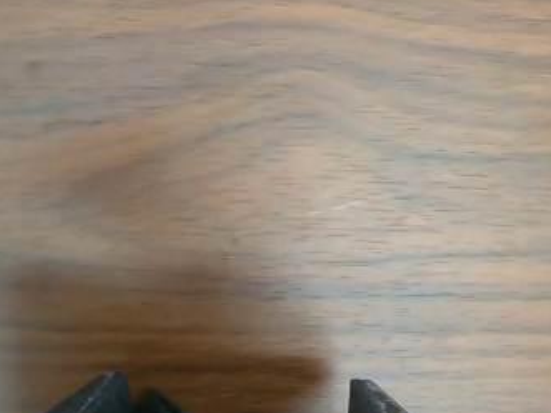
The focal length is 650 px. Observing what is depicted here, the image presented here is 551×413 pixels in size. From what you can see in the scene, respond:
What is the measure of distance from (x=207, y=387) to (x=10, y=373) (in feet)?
0.147

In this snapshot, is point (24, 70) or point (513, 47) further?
point (513, 47)

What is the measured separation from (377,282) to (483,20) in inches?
2.65

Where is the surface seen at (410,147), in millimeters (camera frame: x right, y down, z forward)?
(32, -14, 158)

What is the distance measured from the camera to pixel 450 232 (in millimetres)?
161

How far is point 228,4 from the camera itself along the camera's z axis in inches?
5.88

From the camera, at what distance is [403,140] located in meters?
0.158

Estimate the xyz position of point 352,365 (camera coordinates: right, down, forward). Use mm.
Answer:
(19, 39, 157)

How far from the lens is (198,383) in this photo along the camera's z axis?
15.0 cm

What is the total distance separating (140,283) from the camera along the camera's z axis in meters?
0.147

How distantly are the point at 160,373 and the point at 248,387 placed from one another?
0.021 m

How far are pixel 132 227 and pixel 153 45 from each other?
1.58 inches

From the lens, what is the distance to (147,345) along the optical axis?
148mm

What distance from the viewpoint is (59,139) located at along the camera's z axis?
143 mm

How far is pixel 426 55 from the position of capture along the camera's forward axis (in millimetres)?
158

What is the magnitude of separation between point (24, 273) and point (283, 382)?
0.214 feet

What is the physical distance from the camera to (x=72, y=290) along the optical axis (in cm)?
14.5

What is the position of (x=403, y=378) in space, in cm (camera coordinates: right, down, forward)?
(3.2, 4.3, 16.0)
